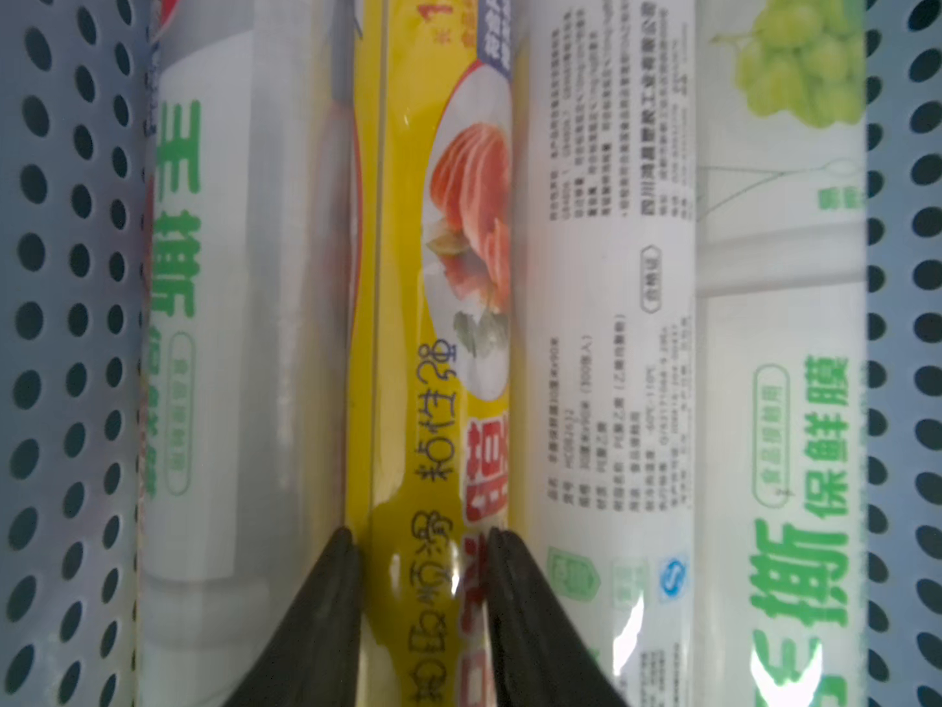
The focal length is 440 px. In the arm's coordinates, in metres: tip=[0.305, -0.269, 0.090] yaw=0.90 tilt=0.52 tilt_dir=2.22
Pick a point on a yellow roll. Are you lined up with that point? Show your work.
Yellow roll: pixel (420, 271)
Where the gripper would land: (431, 561)
Gap right in the image ≈ -0.003 m
Gap up in the image ≈ 0.058 m
Image right, in the arm's axes = (cos(yaw), sin(yaw)) = (cos(0.90), sin(0.90)) = (0.622, 0.783)
Image up, in the arm's axes = (-sin(yaw), cos(yaw)) = (-0.783, 0.622)
Move = gap right × image right + gap up × image up = -0.003 × (0.622, 0.783) + 0.058 × (-0.783, 0.622) = (-0.047, 0.034) m
Target = tip + move = (0.305, -0.269) + (-0.047, 0.034) = (0.258, -0.235) m
Length of the move = √((-0.047)² + 0.034²) = 0.058 m
Lined up (within 0.02 m)? 0.058 ≥ 0.02, so no
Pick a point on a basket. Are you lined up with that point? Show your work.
Basket: pixel (70, 337)
Where the gripper would land: (431, 561)
Gap right in the image ≈ -0.090 m
Gap up in the image ≈ 0.046 m
Image right, in the arm's axes = (cos(yaw), sin(yaw)) = (cos(0.90), sin(0.90)) = (0.622, 0.783)
Image up, in the arm's axes = (-sin(yaw), cos(yaw)) = (-0.783, 0.622)
Move = gap right × image right + gap up × image up = -0.090 × (0.622, 0.783) + 0.046 × (-0.783, 0.622) = (-0.092, -0.042) m
Target = tip + move = (0.305, -0.269) + (-0.092, -0.042) = (0.213, -0.311) m
Length of the move = √((-0.092)² + (-0.042)²) = 0.101 m
Lined up (within 0.02 m)? 0.101 ≥ 0.02, so no
